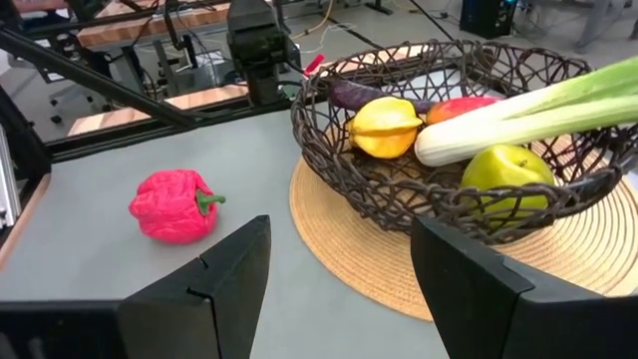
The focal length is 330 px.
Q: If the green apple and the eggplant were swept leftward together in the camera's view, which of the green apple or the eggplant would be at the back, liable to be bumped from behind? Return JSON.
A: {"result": "the green apple"}
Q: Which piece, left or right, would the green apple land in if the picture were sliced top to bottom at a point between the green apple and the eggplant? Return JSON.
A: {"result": "right"}
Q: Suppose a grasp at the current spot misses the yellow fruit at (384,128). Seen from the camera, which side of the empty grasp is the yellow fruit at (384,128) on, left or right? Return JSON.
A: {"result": "right"}
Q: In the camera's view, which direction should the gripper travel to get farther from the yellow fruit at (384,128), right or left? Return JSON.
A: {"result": "left"}
